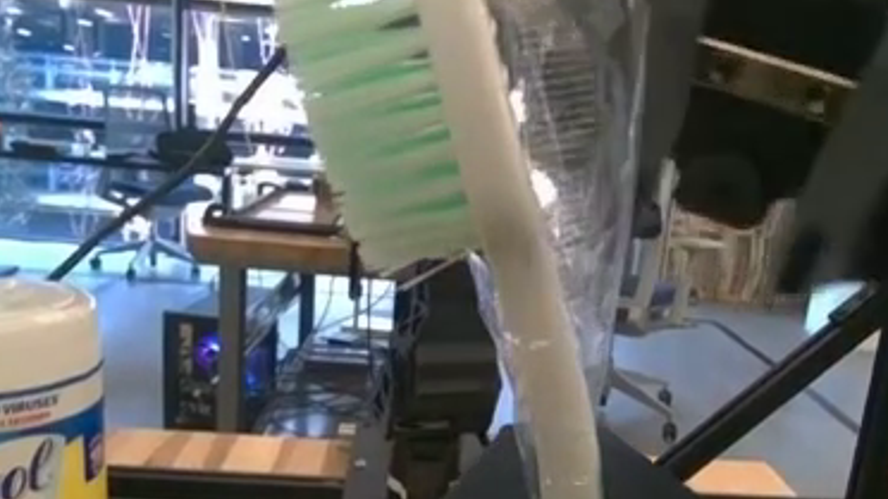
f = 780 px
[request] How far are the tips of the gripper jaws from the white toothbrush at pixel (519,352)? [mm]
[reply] 39
